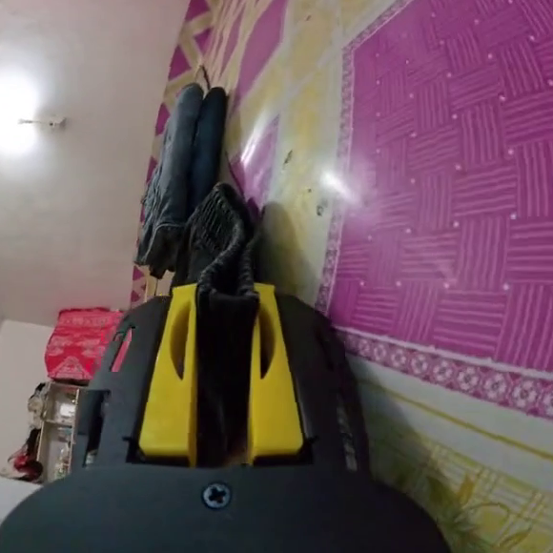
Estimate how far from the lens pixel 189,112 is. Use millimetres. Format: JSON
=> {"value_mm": 388}
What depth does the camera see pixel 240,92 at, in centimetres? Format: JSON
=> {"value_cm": 39.9}
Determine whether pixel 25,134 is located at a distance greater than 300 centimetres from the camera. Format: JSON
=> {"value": false}
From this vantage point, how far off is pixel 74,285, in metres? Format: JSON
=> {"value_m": 2.645}
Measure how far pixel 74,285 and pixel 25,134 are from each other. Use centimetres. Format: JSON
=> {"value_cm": 189.2}
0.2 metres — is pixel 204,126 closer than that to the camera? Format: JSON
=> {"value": false}
